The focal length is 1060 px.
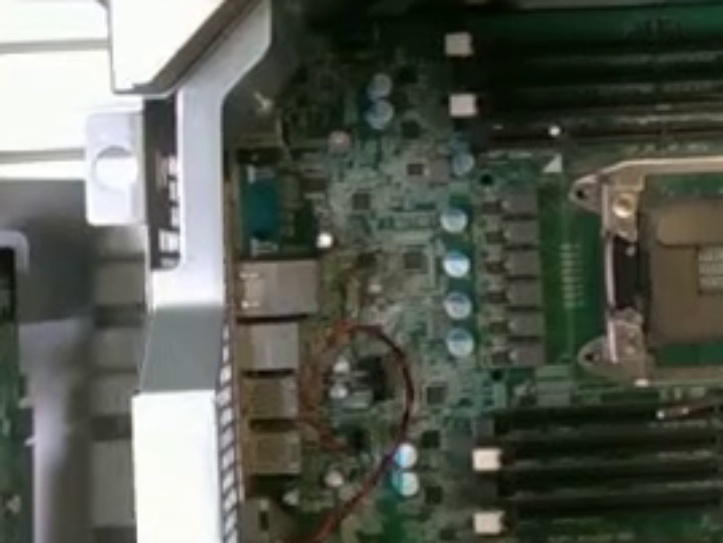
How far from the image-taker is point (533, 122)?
358 millimetres

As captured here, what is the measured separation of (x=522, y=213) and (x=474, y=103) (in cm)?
4.1

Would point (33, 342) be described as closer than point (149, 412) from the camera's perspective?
No

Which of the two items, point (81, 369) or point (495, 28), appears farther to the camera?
point (81, 369)

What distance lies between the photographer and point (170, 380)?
0.701 ft

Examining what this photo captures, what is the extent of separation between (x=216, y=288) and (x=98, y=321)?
0.562 ft

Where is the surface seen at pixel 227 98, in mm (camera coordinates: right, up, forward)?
(-29, 38, 230)

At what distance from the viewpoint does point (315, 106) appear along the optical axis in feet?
1.196

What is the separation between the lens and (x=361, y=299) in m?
0.363

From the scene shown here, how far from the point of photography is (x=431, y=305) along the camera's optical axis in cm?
36.3

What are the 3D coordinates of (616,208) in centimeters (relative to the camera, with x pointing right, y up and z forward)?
(8.7, 2.2, 35.6)

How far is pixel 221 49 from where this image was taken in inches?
8.98

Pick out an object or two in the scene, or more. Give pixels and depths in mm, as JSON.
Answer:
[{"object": "processor socket", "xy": [716, 272], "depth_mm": 358}, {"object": "green motherboard", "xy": [396, 243], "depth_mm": 363}]

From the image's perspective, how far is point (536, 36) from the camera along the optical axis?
360 mm

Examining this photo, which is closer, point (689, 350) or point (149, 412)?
point (149, 412)

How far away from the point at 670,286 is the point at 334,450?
0.127 meters

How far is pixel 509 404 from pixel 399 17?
13.8cm

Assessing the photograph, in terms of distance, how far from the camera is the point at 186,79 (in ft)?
0.749
